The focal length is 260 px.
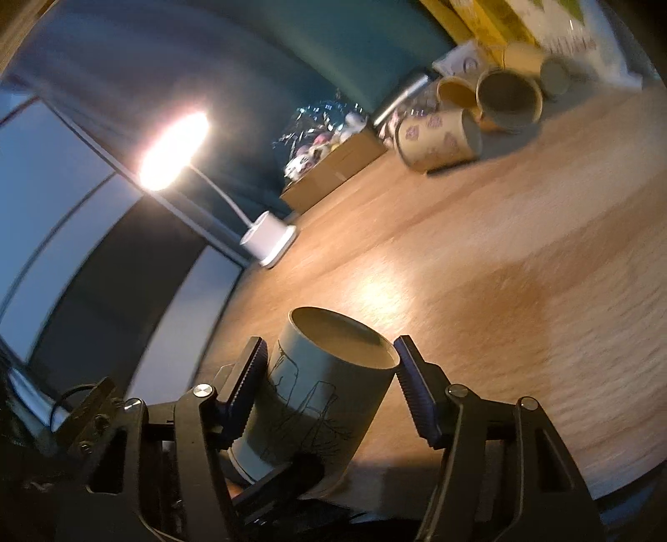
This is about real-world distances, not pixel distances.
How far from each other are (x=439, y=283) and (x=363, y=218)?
189 millimetres

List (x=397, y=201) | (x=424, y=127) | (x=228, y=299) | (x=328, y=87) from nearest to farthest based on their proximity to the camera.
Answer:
1. (x=424, y=127)
2. (x=397, y=201)
3. (x=328, y=87)
4. (x=228, y=299)

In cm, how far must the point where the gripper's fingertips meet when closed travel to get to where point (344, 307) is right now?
13.0

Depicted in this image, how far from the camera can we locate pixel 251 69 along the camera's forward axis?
0.425 meters

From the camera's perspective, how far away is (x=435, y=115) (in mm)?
227

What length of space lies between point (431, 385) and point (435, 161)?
25.1cm

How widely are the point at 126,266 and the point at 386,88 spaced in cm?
69.2

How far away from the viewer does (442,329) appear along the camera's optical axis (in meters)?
0.157

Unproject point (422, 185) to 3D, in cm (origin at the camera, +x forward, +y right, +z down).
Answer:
(28.3, 11.0, -10.6)

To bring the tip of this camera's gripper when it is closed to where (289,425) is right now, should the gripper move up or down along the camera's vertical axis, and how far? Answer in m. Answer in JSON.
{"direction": "down", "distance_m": 0.024}

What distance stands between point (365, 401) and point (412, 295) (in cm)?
12.2

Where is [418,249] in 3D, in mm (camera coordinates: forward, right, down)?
(225, 80, -22)

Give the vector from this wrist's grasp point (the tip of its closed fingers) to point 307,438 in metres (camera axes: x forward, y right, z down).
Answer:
(-0.041, -0.010, 0.030)

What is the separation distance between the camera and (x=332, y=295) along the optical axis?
291mm

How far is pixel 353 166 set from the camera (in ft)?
1.589

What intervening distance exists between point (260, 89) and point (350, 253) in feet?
1.506

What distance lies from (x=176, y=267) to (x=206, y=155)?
0.992 ft

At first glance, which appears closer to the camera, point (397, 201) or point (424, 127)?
point (424, 127)

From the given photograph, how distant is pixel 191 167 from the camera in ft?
1.359

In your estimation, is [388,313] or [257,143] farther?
[257,143]

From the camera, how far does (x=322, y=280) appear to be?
0.329 m

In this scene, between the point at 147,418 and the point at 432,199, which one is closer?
the point at 147,418

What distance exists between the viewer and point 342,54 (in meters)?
0.362

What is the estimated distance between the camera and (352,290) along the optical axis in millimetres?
267

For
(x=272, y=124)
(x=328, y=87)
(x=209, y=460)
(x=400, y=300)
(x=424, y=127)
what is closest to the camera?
(x=209, y=460)

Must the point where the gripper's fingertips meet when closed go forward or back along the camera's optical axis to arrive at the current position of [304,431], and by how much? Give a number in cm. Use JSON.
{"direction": "back", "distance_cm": 4.1}

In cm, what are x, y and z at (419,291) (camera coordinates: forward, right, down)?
(19.5, 7.0, 1.4)
